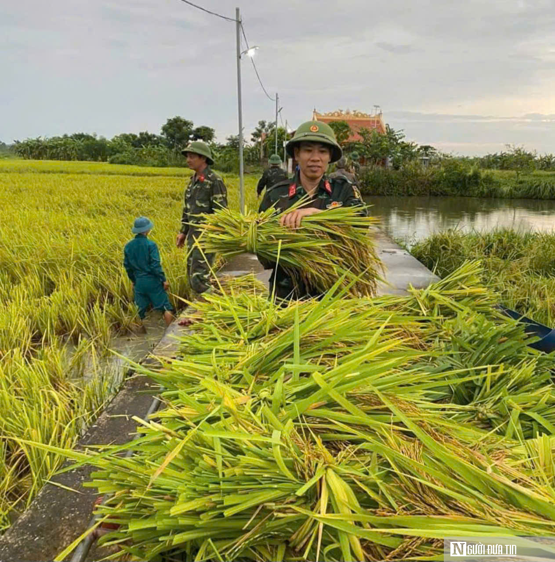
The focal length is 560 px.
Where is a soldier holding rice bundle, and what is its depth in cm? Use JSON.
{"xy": [313, 190], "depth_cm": 280.6}
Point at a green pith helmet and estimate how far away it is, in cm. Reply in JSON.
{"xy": [315, 136], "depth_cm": 267.9}
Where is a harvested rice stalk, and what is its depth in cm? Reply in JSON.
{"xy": [302, 245], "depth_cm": 243.1}
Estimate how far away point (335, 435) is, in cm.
155.0
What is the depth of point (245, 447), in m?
1.495
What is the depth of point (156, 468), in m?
1.505
